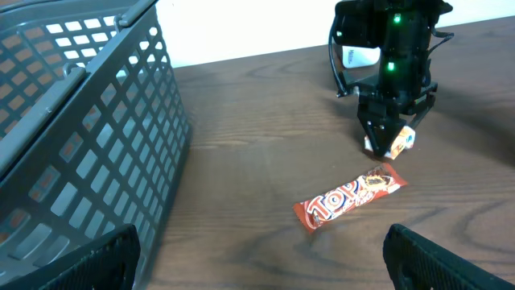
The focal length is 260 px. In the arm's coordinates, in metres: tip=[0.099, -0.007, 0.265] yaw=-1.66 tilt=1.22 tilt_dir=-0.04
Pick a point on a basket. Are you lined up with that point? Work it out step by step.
Basket: at (95, 128)
Spot straight below the gripper: below the image
Gap right in the image ≈ -0.160 m
Gap up in the image ≈ 0.133 m
Image right, in the arm's axes = (cos(yaw), sin(yaw)) = (cos(-1.66), sin(-1.66)) = (-0.089, -0.996)
Image up, in the arm's axes = (-sin(yaw), cos(yaw)) = (0.996, -0.089)
Move = gap right * image right + gap up * image up = -0.160 * (-0.089, -0.996) + 0.133 * (0.996, -0.089) = (0.147, 0.148) m
Target = tip + move = (0.099, -0.007) + (0.147, 0.148) = (0.246, 0.141) m
Length of the move = sqrt(0.147^2 + 0.148^2) = 0.209 m
Lined up (within 0.02 m)? 0.209 >= 0.02, so no
